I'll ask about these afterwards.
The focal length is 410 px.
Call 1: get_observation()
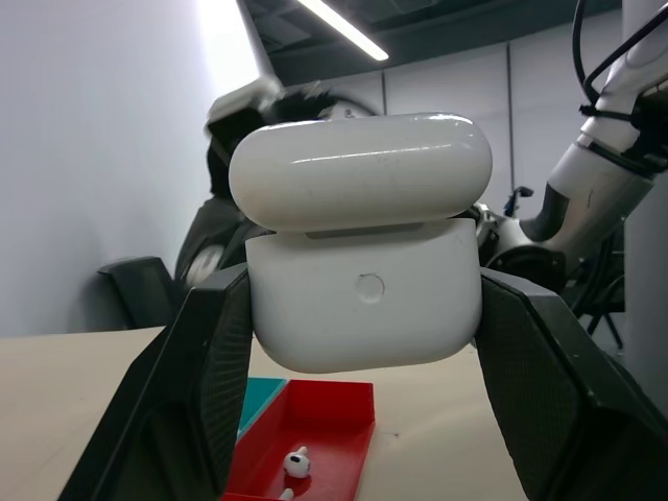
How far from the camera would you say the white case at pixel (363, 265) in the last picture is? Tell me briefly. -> I'd say 8.6 cm.
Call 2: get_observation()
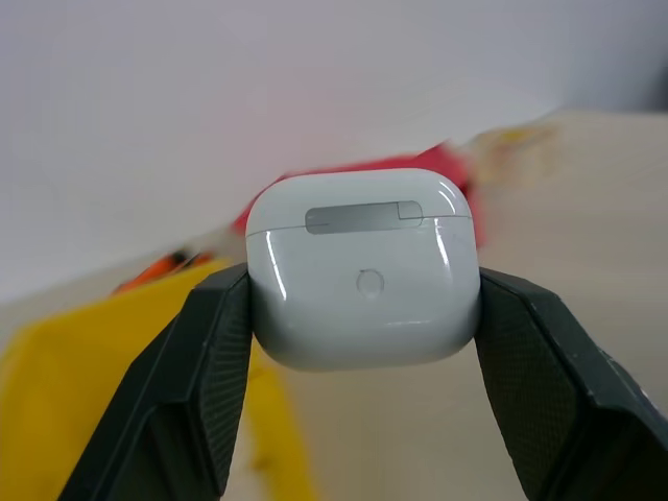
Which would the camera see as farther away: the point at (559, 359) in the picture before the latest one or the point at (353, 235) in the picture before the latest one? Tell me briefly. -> That would be the point at (353, 235) in the picture before the latest one.
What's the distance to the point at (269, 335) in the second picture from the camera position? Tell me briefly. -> Depth: 9.0 cm.
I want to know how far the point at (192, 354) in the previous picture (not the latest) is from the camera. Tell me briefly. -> That's 6.4 cm.
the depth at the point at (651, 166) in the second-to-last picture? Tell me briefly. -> It's about 29.2 cm away.
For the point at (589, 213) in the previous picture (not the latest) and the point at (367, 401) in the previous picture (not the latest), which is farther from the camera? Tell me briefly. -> The point at (367, 401) in the previous picture (not the latest), by depth.
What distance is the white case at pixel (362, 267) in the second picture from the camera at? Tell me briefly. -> I'd say 9.0 cm.
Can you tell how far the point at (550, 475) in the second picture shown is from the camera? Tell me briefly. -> Roughly 6.4 cm.
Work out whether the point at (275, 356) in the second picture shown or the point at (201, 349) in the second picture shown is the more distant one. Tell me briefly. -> The point at (275, 356) in the second picture shown.
